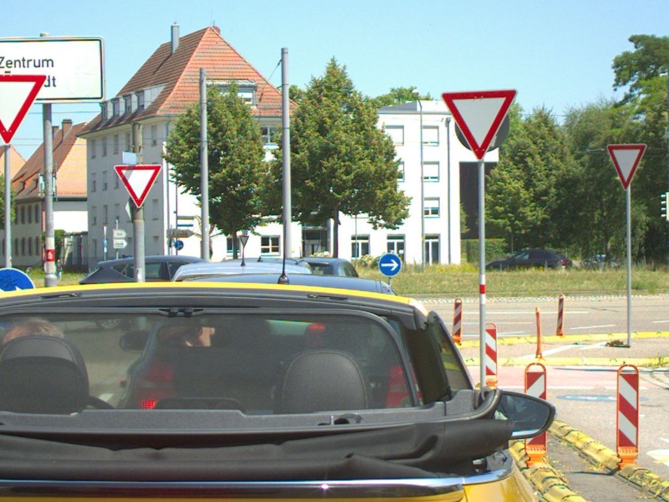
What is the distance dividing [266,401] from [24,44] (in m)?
21.3

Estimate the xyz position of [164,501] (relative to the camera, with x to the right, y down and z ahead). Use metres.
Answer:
(-0.30, 0.44, 3.63)

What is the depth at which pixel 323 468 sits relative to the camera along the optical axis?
382 cm

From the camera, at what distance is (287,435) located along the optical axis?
4663 mm

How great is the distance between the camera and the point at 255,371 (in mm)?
4679

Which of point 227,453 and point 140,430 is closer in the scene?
point 227,453

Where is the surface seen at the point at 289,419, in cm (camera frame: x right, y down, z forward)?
(-10, 38, 467)

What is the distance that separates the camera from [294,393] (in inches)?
183

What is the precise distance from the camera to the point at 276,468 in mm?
3770

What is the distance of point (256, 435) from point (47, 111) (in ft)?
55.8

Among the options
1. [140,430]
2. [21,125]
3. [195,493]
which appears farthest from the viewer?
[21,125]

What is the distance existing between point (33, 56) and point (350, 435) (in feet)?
69.7

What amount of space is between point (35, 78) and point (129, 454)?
17817 millimetres

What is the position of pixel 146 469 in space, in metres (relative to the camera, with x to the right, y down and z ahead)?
(-0.34, 0.39, 3.71)

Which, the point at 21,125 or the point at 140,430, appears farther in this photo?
the point at 21,125

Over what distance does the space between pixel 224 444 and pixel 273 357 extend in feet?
1.62

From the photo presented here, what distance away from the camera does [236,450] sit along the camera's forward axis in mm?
3834

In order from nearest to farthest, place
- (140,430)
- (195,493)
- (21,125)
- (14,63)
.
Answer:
(195,493) → (140,430) → (21,125) → (14,63)

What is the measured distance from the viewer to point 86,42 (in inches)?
1004

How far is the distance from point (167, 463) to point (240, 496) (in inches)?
7.8

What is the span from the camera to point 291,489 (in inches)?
144

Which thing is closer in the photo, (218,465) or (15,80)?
(218,465)

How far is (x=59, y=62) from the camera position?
2546 cm
